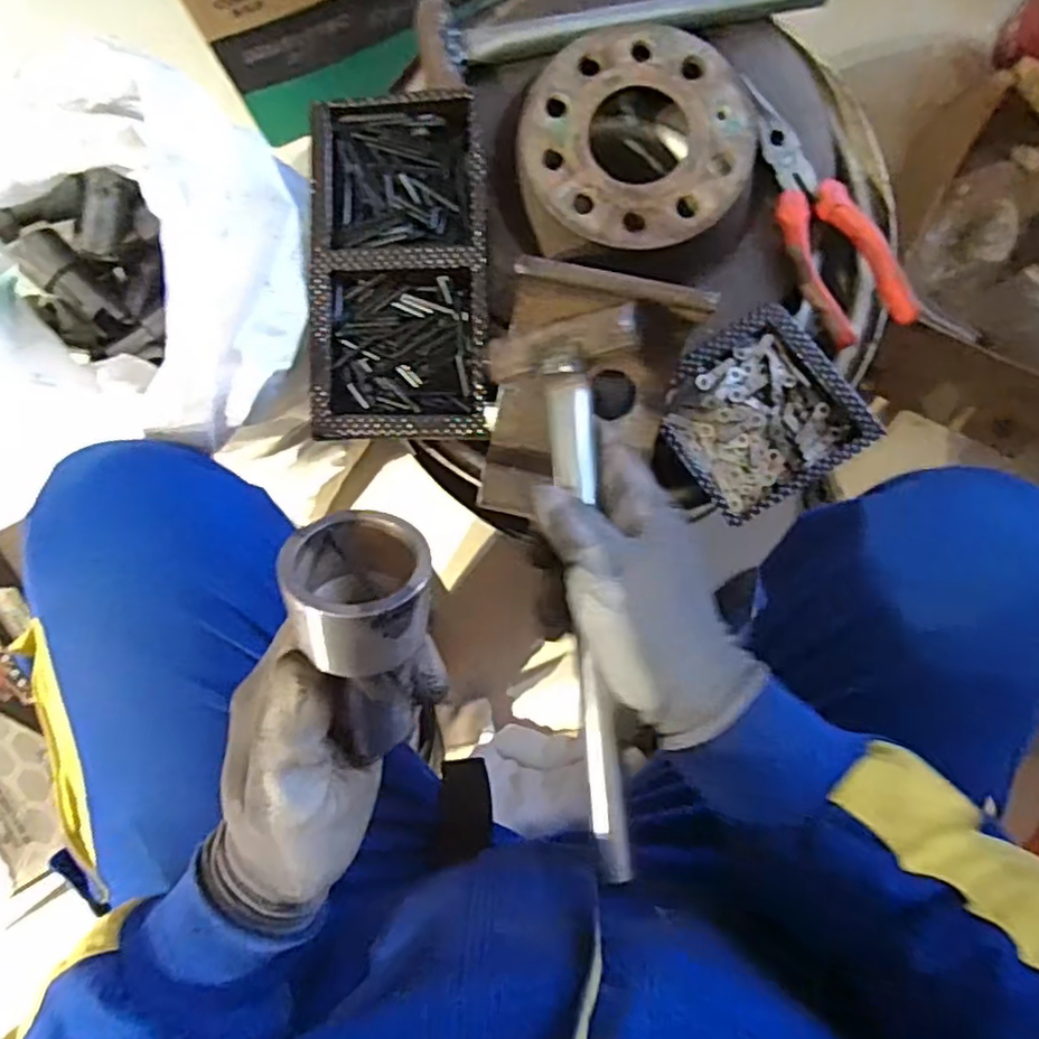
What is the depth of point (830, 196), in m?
0.472
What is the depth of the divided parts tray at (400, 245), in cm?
47.2
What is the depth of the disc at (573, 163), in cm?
46.2
